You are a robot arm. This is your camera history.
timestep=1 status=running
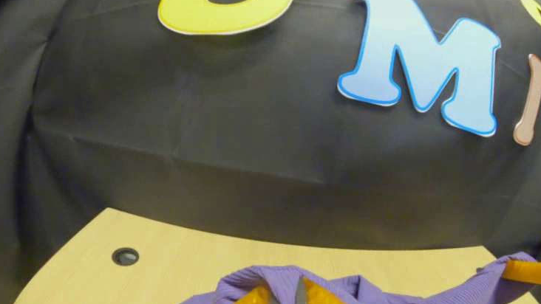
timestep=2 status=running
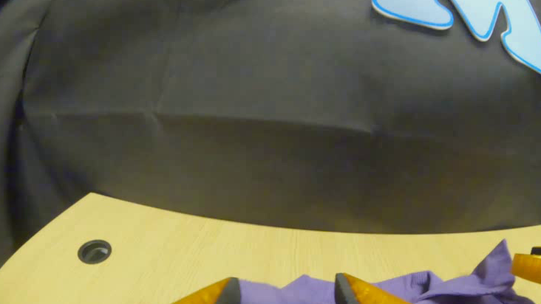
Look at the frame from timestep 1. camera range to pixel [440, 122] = 40.1cm
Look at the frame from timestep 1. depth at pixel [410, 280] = 38.1cm
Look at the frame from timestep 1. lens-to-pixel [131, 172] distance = 48.6cm
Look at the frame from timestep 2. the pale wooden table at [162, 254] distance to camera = 26.0cm
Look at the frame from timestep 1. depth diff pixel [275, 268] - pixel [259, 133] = -30.8cm
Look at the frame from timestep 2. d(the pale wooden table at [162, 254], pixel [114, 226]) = 11.2cm
